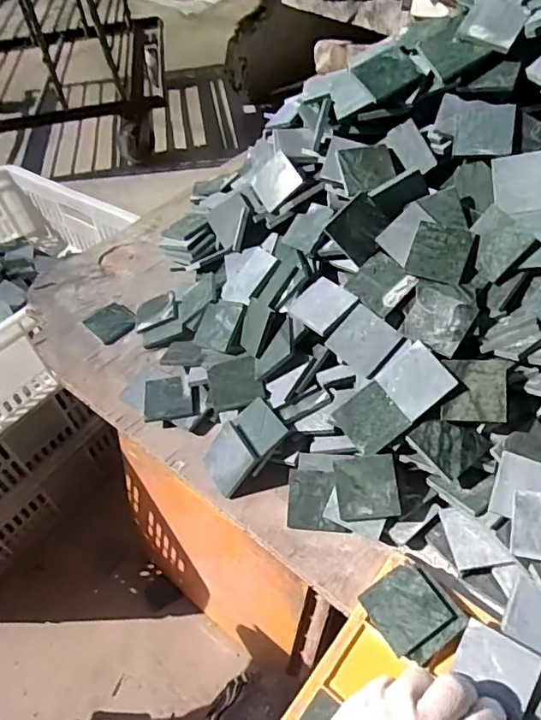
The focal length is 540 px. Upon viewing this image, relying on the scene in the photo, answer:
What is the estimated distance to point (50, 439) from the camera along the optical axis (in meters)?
0.90

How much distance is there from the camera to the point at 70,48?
1.84m

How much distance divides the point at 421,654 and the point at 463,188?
1.273 feet

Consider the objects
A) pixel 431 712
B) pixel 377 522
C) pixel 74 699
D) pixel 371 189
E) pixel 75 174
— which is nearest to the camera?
pixel 431 712

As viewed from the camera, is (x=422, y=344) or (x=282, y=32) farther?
(x=282, y=32)

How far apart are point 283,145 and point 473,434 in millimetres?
384

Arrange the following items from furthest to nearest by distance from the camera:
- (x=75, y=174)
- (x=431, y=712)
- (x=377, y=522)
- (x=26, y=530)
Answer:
(x=75, y=174) > (x=26, y=530) > (x=377, y=522) > (x=431, y=712)

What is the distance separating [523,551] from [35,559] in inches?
33.42

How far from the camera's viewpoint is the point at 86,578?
953 mm

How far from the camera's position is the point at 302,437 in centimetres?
49.8

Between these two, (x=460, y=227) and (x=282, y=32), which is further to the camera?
(x=282, y=32)

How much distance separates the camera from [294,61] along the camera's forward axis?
1.57 metres

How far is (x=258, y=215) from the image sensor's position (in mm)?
587

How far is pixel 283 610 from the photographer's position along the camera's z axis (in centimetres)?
69.6

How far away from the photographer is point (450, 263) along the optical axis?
1.576ft

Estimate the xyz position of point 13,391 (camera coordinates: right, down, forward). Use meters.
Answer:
(-0.367, 0.045, 0.772)

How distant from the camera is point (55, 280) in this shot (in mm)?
685

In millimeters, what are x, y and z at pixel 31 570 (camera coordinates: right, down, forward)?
(-420, 371, 950)

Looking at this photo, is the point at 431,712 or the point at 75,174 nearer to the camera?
the point at 431,712

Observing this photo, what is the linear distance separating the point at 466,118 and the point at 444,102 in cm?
3.0

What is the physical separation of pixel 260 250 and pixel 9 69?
5.147ft

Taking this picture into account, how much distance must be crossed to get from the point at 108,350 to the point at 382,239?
0.33 metres

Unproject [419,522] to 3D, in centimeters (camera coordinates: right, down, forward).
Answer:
(12.6, 13.7, 45.5)
